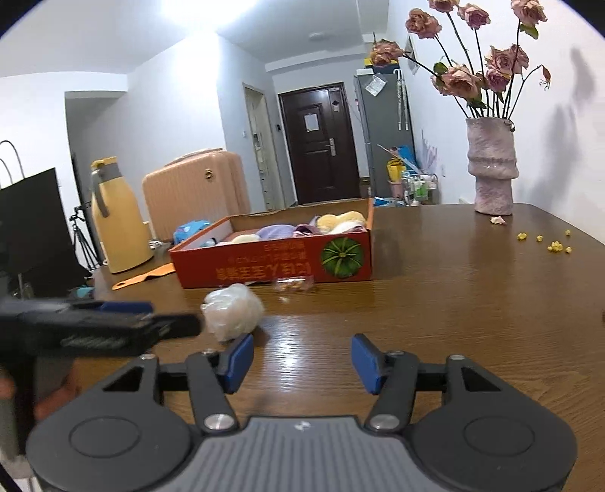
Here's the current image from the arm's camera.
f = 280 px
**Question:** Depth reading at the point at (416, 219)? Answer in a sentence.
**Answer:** I'd say 61.1 centimetres.

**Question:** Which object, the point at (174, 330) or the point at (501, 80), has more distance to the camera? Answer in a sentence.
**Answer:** The point at (501, 80) is more distant.

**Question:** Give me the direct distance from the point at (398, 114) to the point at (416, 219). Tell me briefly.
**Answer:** About 268.1 centimetres.

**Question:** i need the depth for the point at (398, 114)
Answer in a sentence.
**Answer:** I'd estimate 260.9 centimetres.

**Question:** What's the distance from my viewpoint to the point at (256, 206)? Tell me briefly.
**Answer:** 351.3 centimetres from the camera.

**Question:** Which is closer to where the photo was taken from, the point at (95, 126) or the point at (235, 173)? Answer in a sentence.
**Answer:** I'd say the point at (235, 173).

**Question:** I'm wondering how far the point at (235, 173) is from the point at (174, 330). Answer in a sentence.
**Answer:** My estimate is 66.3 centimetres.

